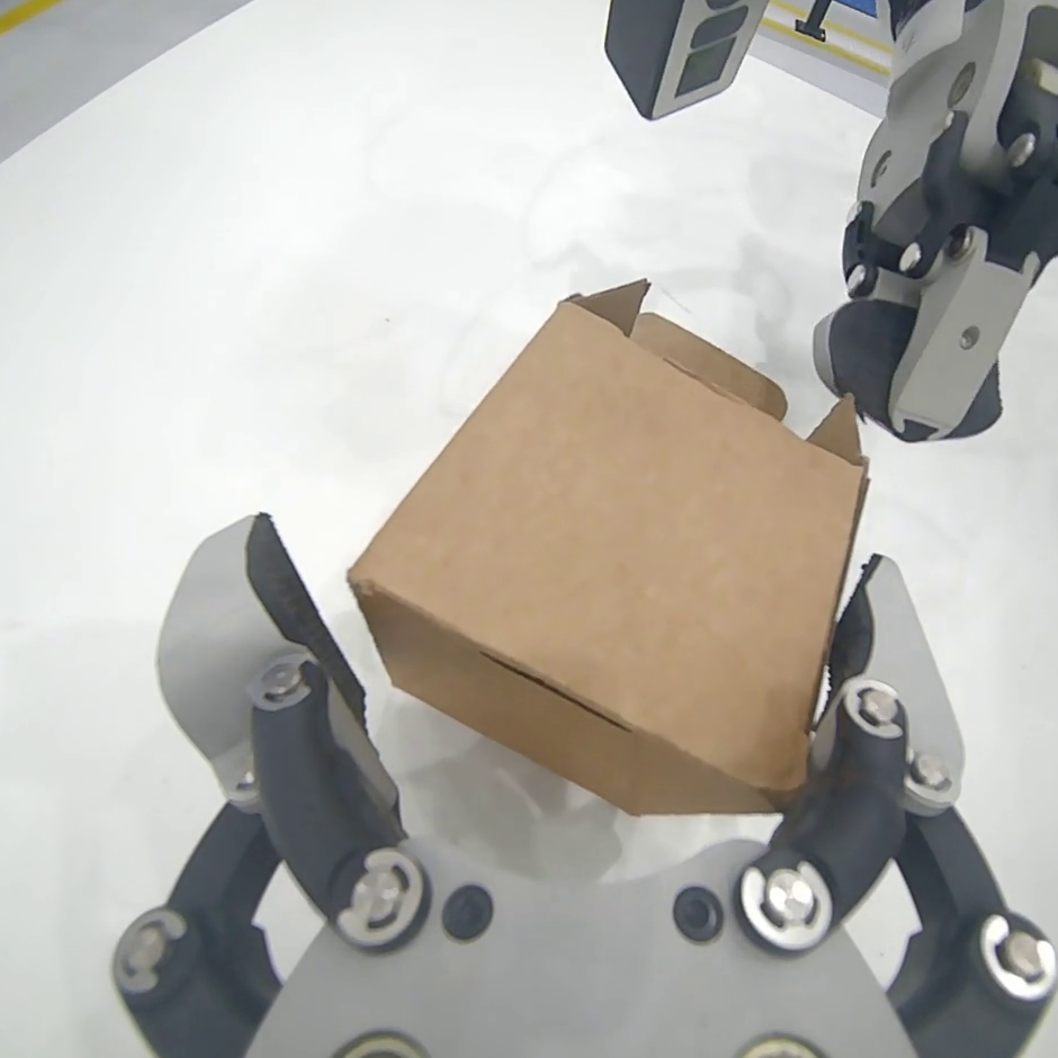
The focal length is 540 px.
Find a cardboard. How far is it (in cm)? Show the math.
Position in the image: (609, 580)
Opposite edges: (450, 443), (823, 659)
Size in pixels = sqrt((823 - 450)**2 + (659 - 443)**2) = 431 px
Physical size ~ 8.2 cm
Distance from the camera = focal length * physical size / size in pixels = 540 * 8.2 / 431 = 10.3 cm
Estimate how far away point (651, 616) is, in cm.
9.5
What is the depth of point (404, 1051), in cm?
4.6
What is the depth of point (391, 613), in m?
0.095
